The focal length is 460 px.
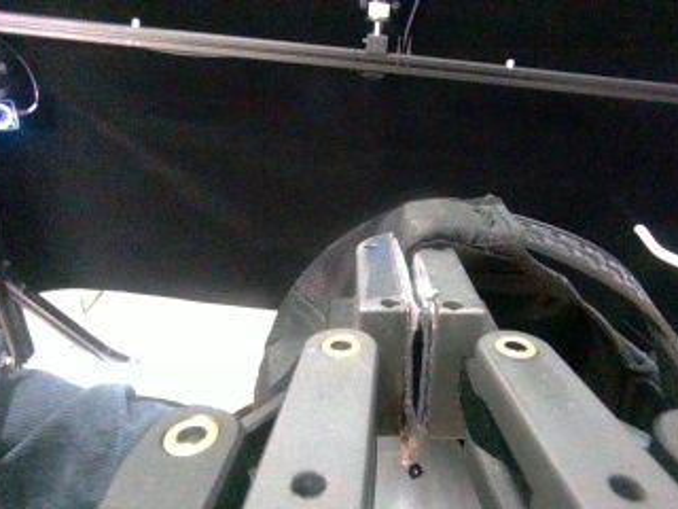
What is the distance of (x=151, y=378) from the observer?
140.4 cm

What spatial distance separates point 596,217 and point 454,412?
133.9cm

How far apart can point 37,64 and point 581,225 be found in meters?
1.459

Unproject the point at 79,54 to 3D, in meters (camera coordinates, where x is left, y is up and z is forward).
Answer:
(0.621, 0.481, 1.119)

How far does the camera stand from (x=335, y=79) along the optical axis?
1096 mm

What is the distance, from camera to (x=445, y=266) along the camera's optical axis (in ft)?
0.333

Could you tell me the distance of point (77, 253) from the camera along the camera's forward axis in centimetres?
140.4

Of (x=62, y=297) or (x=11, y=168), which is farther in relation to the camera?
(x=62, y=297)

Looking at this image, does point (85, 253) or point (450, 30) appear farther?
point (85, 253)

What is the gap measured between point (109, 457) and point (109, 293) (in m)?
1.147

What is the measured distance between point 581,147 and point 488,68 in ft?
1.086

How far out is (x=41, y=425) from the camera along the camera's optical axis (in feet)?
1.458

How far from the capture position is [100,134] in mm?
1216

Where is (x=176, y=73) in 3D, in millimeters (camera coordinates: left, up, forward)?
(390, 438, 1122)

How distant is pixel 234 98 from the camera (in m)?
1.142

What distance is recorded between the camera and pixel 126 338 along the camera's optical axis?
1544 mm

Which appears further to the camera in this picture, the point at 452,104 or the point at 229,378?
the point at 229,378

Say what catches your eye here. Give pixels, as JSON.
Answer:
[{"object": "cap", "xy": [543, 249]}]
